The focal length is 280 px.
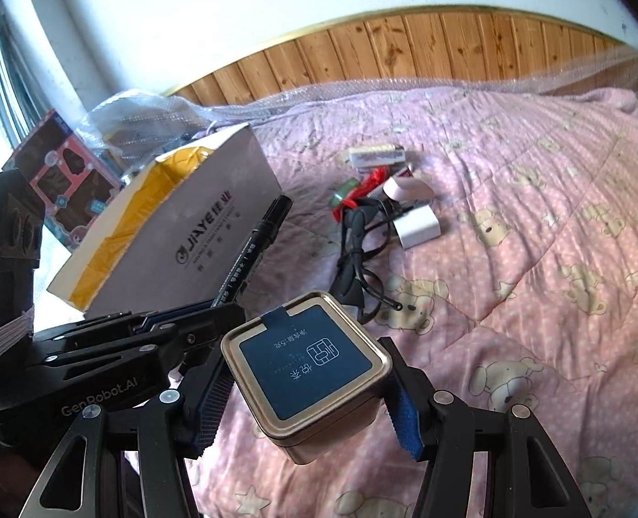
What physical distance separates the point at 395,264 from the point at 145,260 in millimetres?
231

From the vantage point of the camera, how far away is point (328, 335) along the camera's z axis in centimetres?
9.5

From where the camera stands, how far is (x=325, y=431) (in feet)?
0.264

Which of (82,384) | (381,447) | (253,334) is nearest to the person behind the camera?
(82,384)

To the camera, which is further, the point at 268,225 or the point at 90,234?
the point at 90,234

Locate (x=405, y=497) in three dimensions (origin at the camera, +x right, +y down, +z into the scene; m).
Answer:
(0.057, 0.149, 0.123)

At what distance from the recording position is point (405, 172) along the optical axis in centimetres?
31.5

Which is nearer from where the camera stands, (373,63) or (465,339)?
(465,339)

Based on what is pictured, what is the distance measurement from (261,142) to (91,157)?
611 mm

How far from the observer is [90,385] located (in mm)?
61

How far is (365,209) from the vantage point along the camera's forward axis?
0.283m

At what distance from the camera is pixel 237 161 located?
0.327 metres

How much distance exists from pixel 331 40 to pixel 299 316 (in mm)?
720

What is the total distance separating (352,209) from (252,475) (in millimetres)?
265

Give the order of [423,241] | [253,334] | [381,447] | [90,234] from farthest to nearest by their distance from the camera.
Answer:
1. [90,234]
2. [423,241]
3. [381,447]
4. [253,334]

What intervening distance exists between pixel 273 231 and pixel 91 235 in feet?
1.146

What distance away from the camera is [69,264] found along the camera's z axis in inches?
11.33

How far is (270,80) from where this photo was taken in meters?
0.663

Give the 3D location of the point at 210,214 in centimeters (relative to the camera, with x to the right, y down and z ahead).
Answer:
(-11.9, -4.9, 29.2)

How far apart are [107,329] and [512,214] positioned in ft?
1.219

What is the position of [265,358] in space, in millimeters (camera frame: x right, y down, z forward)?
(-18, 33, 89)

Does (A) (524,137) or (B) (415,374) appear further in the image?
(A) (524,137)

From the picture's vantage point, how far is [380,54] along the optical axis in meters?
0.548
